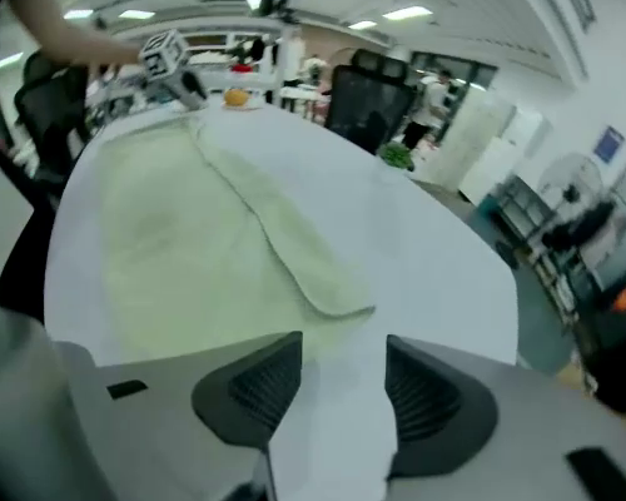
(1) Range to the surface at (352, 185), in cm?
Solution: 34.1 cm.
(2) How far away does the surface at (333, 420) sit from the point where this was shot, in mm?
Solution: 125 mm.
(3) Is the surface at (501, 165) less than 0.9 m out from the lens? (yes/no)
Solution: No.
